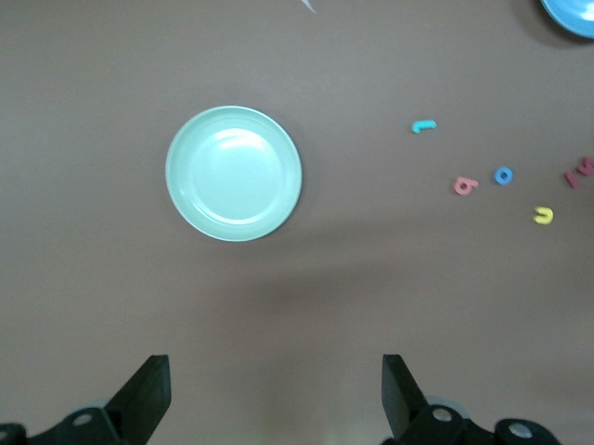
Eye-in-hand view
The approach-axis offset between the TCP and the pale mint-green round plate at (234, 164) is 39.2 cm.
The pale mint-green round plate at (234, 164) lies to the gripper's left.
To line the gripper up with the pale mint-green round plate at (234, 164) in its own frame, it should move 9.0 cm left and 12.2 cm up.
